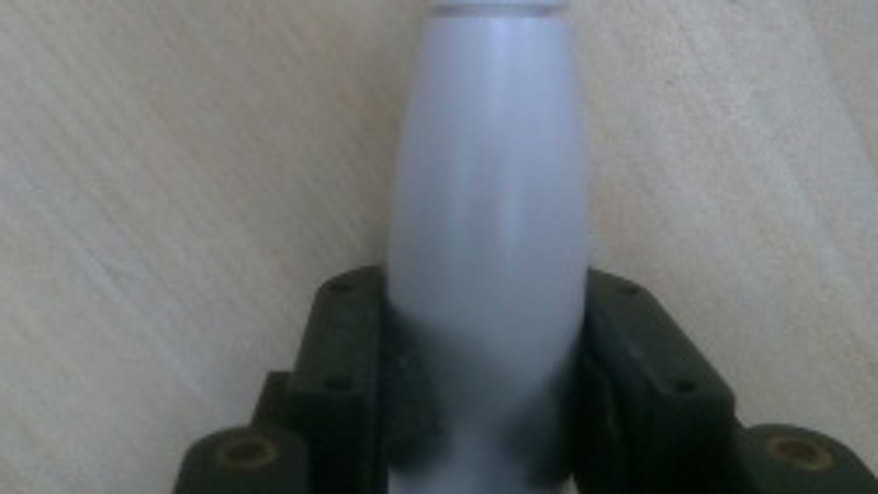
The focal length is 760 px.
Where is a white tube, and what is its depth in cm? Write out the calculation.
Pixel: (487, 225)
Endpoints: (389, 275), (585, 279)
Apparent size = √((585 − 389)² + (279 − 275)²) = 196 px
Actual size ≈ 2.2 cm
Distance = focal length × actual size ÷ apparent size = 760 × 2.2 ÷ 196 = 8.5 cm
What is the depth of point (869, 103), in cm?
10.5
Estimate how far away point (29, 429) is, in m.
0.121
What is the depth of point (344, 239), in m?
0.111
